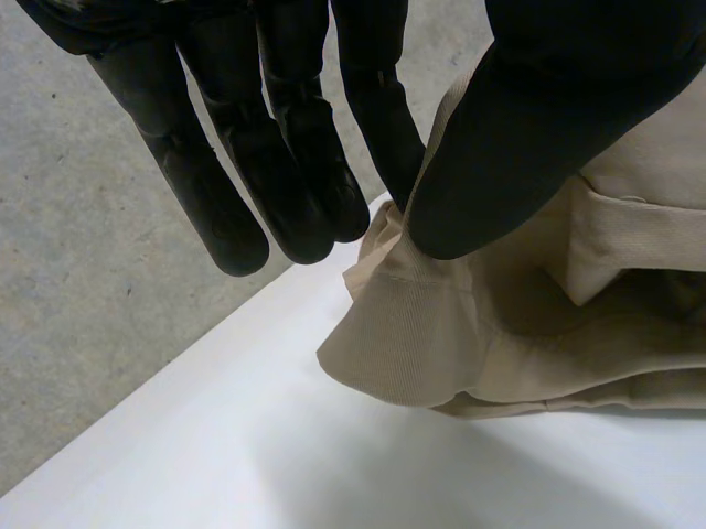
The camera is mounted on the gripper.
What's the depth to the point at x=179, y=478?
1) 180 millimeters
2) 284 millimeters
2) 284 millimeters
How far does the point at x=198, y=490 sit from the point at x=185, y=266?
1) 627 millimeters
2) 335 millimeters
2) 335 millimeters
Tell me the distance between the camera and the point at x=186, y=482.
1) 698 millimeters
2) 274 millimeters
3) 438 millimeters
2) 274 millimeters
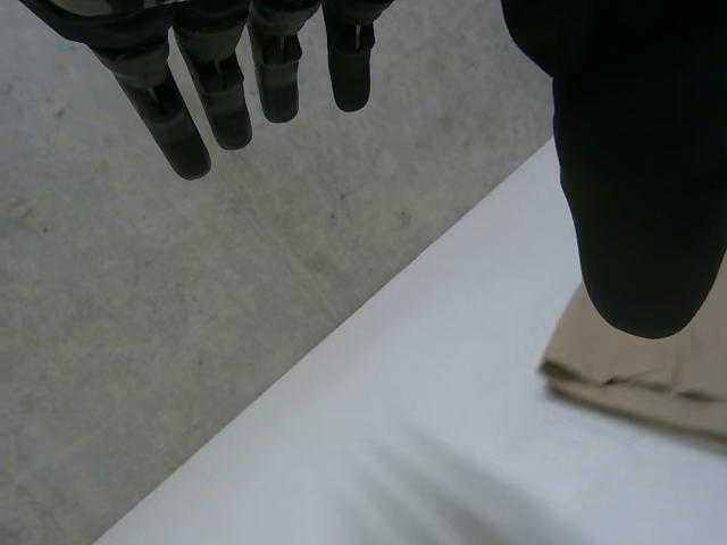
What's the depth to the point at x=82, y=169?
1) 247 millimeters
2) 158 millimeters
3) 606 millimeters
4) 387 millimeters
3) 606 millimeters
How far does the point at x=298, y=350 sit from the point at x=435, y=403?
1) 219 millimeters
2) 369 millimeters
2) 369 millimeters
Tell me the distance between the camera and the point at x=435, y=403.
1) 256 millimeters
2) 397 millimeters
2) 397 millimeters
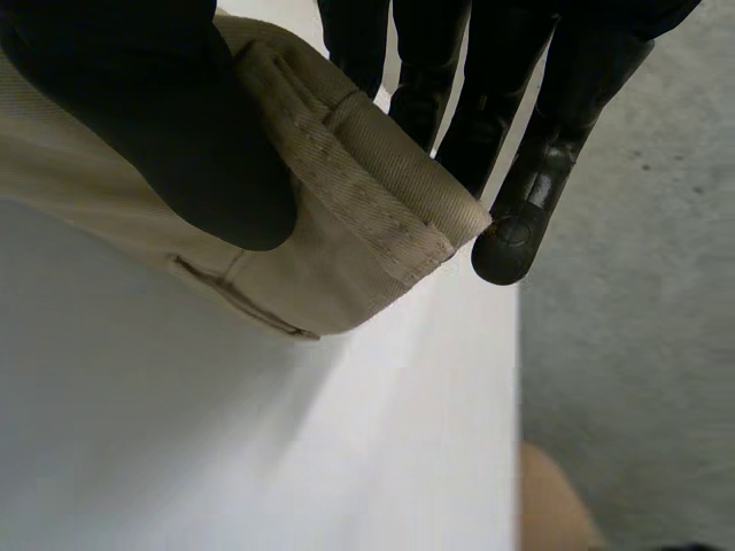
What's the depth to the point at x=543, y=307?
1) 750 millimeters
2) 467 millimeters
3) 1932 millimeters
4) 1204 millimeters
1) 750 millimeters
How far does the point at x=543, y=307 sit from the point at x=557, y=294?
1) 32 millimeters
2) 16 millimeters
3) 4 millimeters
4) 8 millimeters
1) 32 millimeters
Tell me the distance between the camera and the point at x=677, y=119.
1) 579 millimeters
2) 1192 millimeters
1) 579 millimeters
